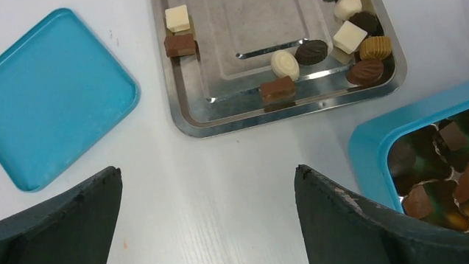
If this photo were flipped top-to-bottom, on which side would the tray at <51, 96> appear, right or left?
Left.
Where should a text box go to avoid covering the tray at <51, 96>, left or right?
Right.
